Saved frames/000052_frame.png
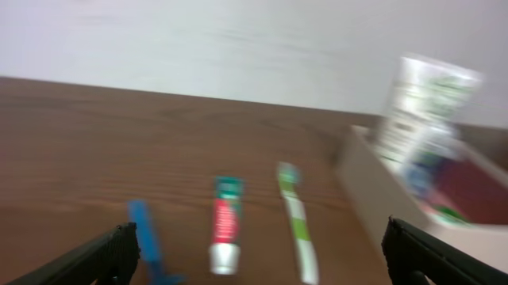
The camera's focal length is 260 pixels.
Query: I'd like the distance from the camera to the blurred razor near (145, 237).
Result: Roughly 26.2 cm.
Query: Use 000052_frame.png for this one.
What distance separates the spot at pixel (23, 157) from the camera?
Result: Roughly 33.5 cm.
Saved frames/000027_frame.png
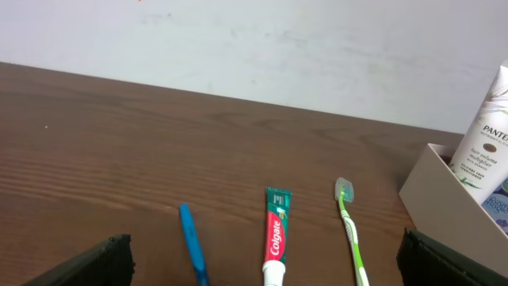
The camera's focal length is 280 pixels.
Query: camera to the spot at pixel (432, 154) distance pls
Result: Roughly 34.8 cm.
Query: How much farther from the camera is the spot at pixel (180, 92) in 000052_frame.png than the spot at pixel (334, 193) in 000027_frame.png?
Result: 20.2 cm.
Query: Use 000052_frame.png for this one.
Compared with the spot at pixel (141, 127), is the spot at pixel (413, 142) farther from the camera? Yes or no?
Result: No.
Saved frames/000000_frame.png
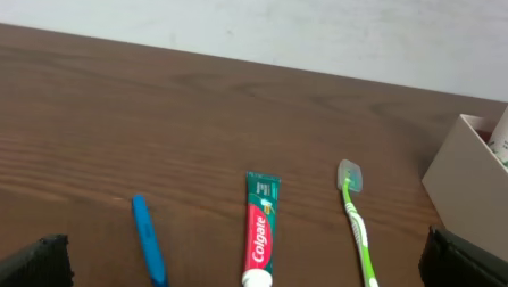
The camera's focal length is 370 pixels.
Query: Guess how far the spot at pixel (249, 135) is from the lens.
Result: Roughly 43.8 cm.
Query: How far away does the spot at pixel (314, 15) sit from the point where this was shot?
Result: Roughly 57.0 cm.
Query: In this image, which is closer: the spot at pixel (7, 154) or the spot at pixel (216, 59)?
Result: The spot at pixel (7, 154).
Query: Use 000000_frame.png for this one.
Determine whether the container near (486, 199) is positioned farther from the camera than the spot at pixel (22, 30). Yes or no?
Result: No.
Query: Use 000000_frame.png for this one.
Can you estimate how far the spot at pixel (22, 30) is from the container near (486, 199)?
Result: Roughly 63.8 cm.
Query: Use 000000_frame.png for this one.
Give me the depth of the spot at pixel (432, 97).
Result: Roughly 64.2 cm.
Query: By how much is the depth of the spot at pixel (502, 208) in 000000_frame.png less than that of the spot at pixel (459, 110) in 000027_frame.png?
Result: 32.3 cm.
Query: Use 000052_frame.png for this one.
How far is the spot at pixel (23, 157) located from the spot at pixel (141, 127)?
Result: Roughly 16.0 cm.
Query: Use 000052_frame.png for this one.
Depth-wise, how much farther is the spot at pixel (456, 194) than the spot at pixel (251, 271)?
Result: Roughly 14.9 cm.
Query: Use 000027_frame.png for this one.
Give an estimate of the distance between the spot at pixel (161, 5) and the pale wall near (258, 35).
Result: Roughly 18.6 cm.
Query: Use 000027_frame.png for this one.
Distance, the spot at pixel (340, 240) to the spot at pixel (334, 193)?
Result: Roughly 7.9 cm.
